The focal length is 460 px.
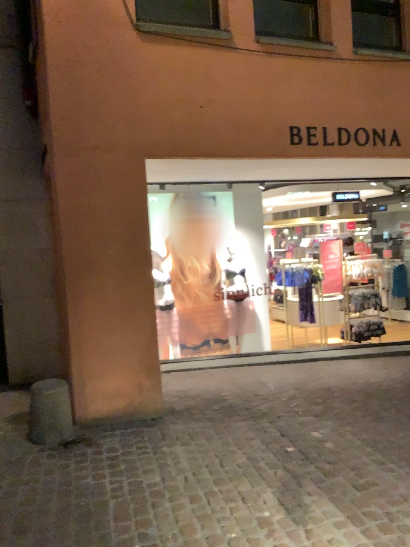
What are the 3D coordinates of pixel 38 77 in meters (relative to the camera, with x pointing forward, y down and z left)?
(4.03, -1.68, 1.46)

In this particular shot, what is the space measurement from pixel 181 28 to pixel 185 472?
3.47 meters

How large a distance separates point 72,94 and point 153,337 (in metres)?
2.08

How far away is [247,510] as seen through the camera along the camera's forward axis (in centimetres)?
255

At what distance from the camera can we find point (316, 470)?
3.03 m

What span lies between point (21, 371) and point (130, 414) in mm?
1559

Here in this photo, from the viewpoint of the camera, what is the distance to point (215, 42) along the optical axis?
4.02 meters

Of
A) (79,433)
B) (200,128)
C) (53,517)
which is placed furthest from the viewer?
(200,128)

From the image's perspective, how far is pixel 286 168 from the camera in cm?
458

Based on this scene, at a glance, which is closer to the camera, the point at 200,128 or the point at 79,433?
the point at 79,433

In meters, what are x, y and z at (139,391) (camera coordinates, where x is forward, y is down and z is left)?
(3.87, 1.04, 0.55)

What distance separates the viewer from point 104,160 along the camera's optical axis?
3.70 m

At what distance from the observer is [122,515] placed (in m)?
2.48

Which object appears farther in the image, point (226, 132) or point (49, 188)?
point (226, 132)

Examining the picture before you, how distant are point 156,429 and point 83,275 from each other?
53.0 inches

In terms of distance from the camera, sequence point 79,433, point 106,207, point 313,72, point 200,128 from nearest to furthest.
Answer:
point 79,433, point 106,207, point 200,128, point 313,72

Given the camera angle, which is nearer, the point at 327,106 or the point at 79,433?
the point at 79,433

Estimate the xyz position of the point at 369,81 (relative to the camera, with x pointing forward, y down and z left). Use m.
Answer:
(4.64, -1.89, -1.68)

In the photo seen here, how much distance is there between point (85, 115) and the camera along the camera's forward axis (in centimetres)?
362

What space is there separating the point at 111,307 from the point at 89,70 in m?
1.90

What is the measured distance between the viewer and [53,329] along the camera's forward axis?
187 inches

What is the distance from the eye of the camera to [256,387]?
15.6 ft

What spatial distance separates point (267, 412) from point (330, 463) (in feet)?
3.18
